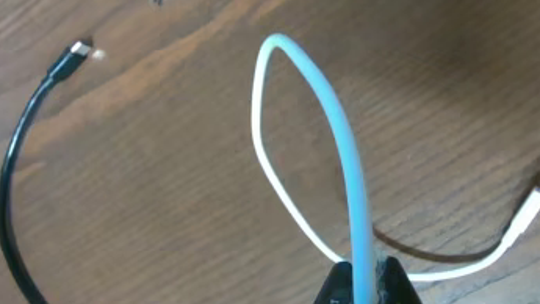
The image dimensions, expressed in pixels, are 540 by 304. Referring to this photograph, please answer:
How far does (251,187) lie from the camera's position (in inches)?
9.42

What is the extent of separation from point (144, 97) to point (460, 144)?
15.7 centimetres

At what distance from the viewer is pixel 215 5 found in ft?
0.821

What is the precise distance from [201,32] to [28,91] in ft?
0.366

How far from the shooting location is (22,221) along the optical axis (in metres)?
0.301

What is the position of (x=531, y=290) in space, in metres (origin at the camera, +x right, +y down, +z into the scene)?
(0.100, 0.054, 0.184)

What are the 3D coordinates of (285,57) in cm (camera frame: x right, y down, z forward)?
(0.8, -4.3, 23.2)

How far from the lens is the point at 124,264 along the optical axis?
0.270 m

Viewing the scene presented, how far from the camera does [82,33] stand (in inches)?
11.27

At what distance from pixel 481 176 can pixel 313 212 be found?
0.074 metres

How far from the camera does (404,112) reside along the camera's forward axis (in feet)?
0.681

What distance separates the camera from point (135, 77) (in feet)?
0.886

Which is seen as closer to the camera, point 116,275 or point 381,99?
point 381,99

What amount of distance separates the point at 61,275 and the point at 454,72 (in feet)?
0.734

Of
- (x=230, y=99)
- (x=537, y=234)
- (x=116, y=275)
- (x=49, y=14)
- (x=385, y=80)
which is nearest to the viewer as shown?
(x=537, y=234)

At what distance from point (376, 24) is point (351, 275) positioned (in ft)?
0.502

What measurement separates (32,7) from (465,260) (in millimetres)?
265

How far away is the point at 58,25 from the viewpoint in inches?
11.56

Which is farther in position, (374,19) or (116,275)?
(116,275)

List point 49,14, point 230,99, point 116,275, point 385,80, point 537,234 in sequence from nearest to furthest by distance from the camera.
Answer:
point 537,234, point 385,80, point 230,99, point 116,275, point 49,14

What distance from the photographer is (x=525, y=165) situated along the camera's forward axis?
0.186 meters

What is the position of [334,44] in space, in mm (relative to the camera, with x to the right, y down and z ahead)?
(29, -48, 222)
